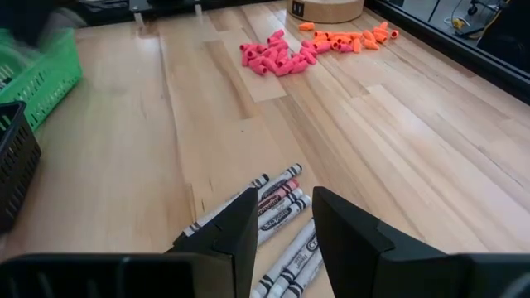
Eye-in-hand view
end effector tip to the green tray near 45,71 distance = 12.8 inches
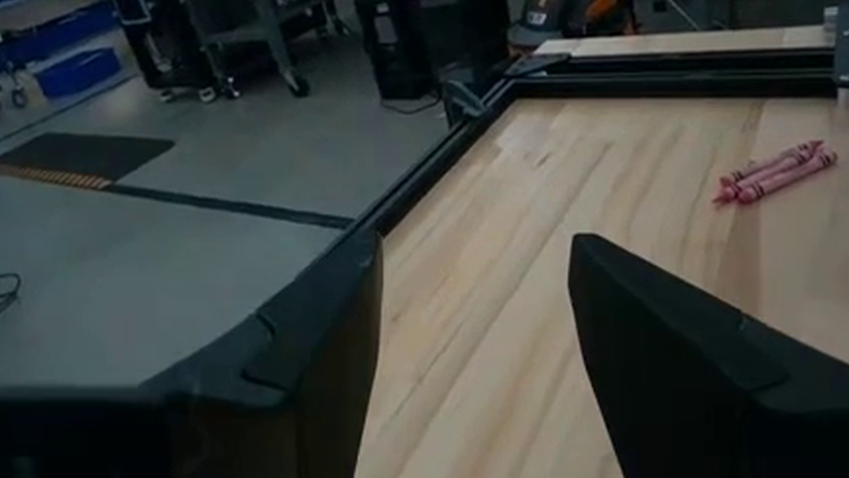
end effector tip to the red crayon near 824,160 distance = 17.6 inches
